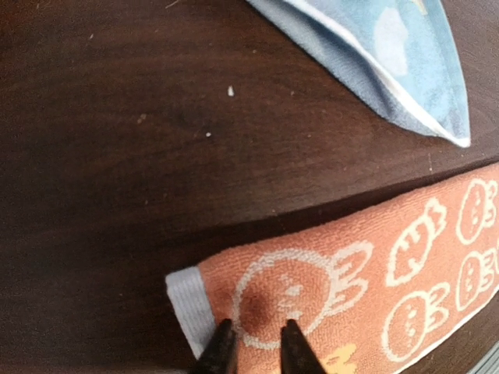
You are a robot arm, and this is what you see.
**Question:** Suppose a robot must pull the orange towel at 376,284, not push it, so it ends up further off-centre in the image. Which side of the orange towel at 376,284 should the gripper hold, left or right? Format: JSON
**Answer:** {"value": "right"}

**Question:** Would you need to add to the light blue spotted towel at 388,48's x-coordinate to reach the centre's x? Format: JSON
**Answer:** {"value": "no"}

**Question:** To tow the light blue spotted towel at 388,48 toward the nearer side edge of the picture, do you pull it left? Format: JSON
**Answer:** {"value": "no"}

